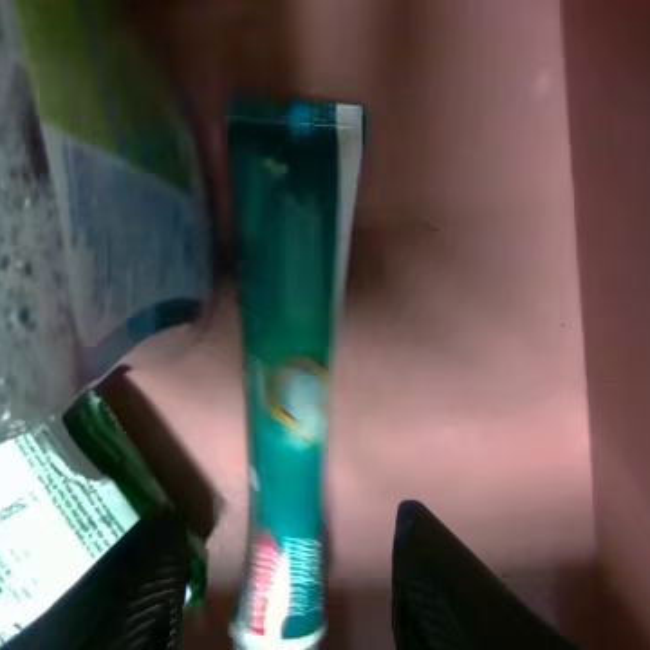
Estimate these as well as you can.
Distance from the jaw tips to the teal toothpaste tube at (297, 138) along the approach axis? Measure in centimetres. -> About 6.7 centimetres.
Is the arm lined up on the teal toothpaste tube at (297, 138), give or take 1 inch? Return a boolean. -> False
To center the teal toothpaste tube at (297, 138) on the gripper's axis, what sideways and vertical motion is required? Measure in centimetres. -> Right: 0.6 centimetres, up: 5.2 centimetres.
